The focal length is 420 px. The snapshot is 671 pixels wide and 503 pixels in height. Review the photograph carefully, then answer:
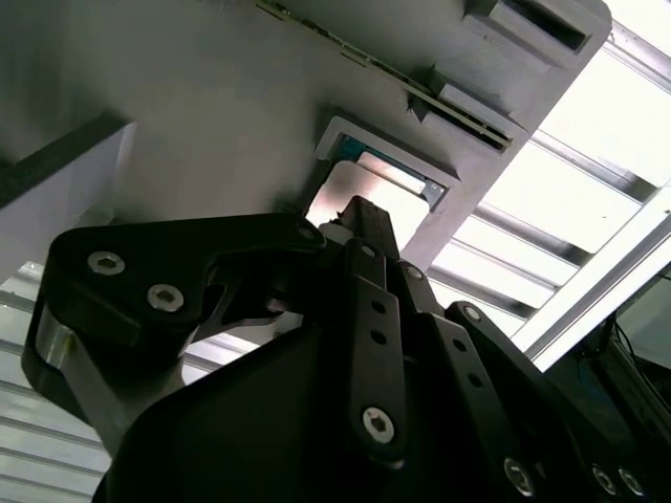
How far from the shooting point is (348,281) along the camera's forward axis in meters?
0.10

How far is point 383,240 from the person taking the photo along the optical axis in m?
0.14

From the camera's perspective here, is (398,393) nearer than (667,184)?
Yes

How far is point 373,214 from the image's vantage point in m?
0.15

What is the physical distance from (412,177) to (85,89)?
0.13m

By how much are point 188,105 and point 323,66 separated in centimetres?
5.4

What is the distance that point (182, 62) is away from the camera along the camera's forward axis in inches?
5.98

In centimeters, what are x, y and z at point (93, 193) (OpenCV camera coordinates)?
(-9.2, -2.2, 15.9)

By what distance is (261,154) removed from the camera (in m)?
0.17

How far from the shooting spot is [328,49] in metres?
0.15

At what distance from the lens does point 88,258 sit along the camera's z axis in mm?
73

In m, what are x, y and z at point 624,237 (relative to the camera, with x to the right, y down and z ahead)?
(0.139, -0.006, 0.197)

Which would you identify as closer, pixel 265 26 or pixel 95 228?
pixel 95 228

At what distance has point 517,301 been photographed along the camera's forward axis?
0.731ft

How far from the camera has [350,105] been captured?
0.16m

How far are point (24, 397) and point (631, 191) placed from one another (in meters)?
0.37

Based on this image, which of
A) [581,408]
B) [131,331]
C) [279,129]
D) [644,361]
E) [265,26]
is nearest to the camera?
[131,331]

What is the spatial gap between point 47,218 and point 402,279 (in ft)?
0.36

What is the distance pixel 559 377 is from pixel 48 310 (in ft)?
5.61

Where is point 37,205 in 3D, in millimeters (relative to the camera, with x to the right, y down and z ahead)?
(-86, -13, 119)

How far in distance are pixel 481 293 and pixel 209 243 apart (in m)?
0.17

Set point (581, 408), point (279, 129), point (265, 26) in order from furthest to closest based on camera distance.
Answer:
point (581, 408) > point (279, 129) > point (265, 26)

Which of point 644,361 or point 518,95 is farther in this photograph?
point 644,361
